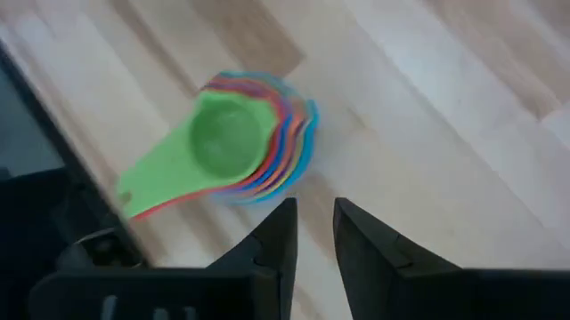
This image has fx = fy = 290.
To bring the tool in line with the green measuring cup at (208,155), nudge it left.
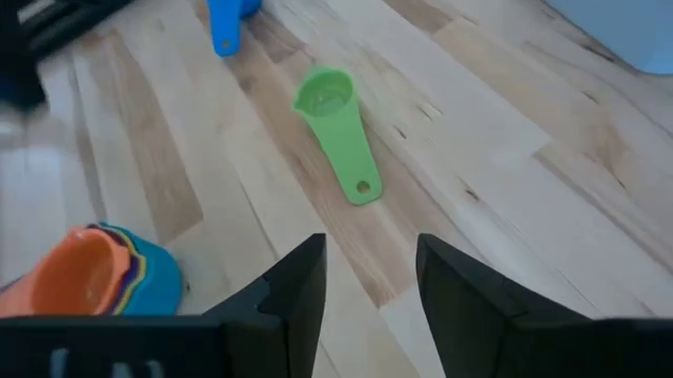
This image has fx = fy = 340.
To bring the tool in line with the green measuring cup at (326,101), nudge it left.
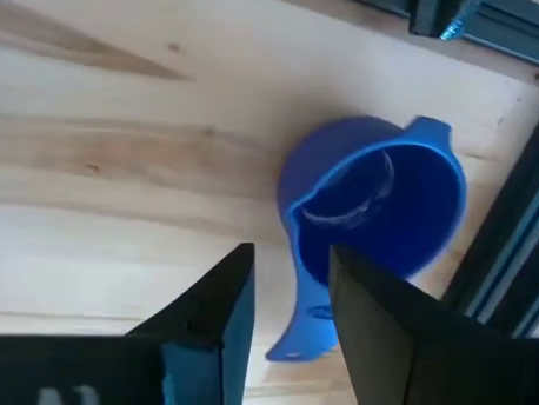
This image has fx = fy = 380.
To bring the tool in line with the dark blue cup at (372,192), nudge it right.
